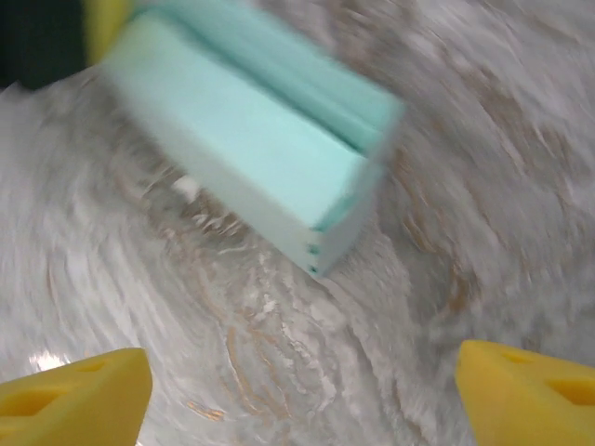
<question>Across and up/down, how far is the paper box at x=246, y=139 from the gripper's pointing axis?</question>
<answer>23 mm to the left and 37 mm up.</answer>
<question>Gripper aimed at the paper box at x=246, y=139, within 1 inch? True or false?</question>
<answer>False.</answer>
